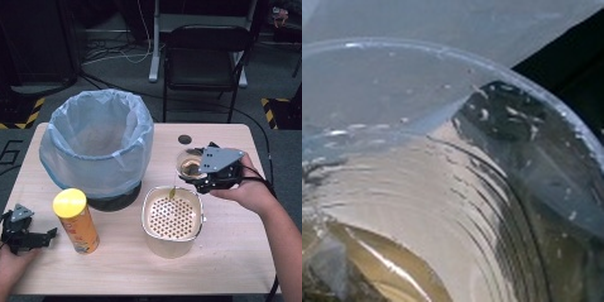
| the spot at pixel 598,40 depth value (millimeters) | 1663 |
| depth reading for the spot at pixel 342,3 (millimeters) | 170 |
| depth offset the spot at pixel 565,42 relative to the spot at pixel 429,18 (millimeters) | 1536 |
